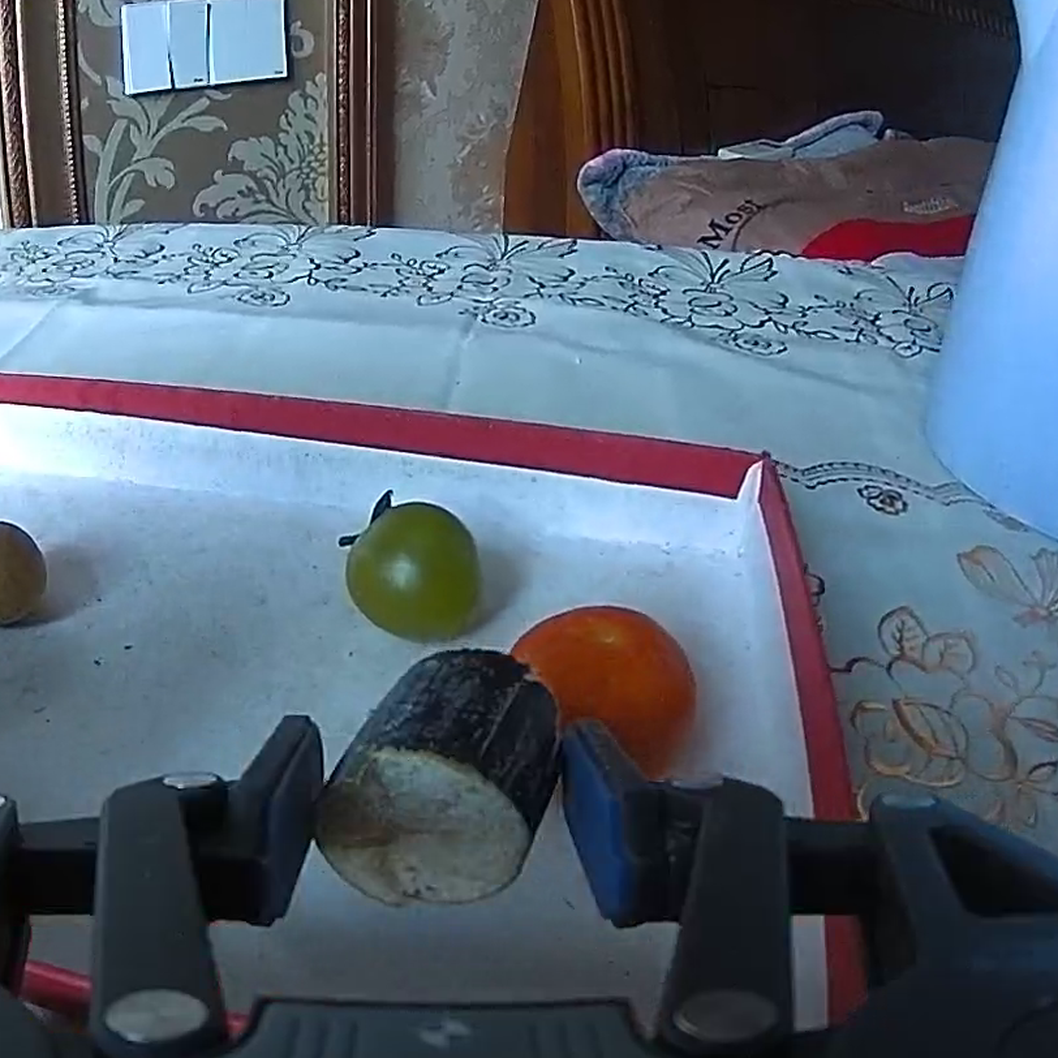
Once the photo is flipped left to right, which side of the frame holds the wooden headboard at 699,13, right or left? left
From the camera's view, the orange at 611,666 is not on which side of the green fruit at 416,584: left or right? left
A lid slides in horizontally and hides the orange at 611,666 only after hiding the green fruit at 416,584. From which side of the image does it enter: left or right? left
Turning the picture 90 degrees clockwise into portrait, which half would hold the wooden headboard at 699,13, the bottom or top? bottom
